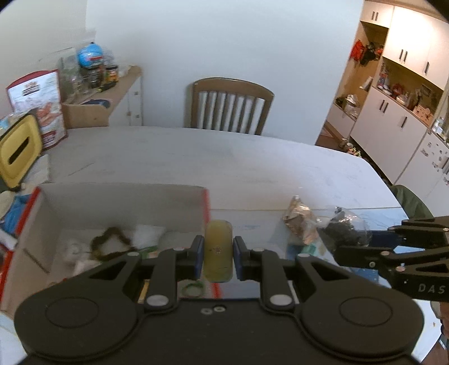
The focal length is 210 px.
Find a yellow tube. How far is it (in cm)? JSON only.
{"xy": [218, 250], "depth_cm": 14.3}
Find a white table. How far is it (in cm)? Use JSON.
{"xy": [224, 157], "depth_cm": 53.7}
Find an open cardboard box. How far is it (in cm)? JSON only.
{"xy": [123, 202], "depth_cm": 29.2}
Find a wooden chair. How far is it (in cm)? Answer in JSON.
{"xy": [231, 105], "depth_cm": 115.9}
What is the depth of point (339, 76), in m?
1.110
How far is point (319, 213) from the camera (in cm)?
45.0
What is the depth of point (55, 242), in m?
0.280
